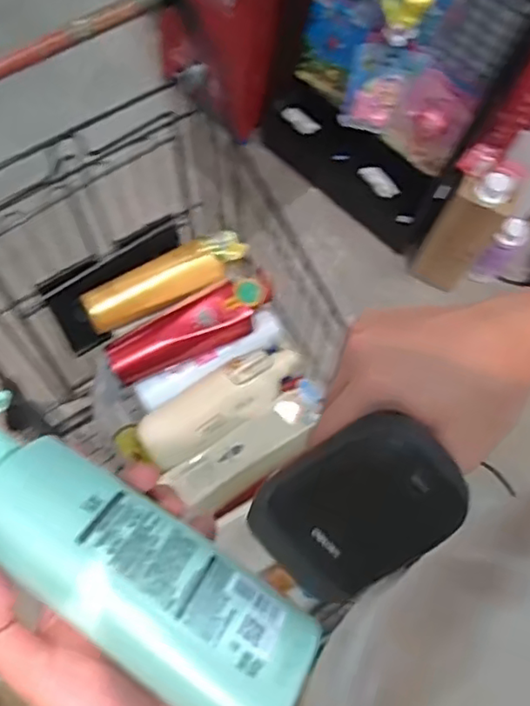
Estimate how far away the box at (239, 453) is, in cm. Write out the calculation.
Endpoints: (179, 496), (317, 406)
True size ≈ 21.6 cm
Size in pixels = √((317 − 179)² + (496 − 406)²) = 165 px
Focal length ≈ 620 px
Distance = focal length × true size / size in pixels = 620 × 21.6 / 165 = 81.2 cm
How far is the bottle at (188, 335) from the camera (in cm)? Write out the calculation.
Endpoints: (111, 369), (271, 290)
True size ≈ 24.5 cm
Size in pixels = √((271 − 111)² + (369 − 290)²) = 178 px
Distance = focal length × true size / size in pixels = 620 × 24.5 / 178 = 85.3 cm
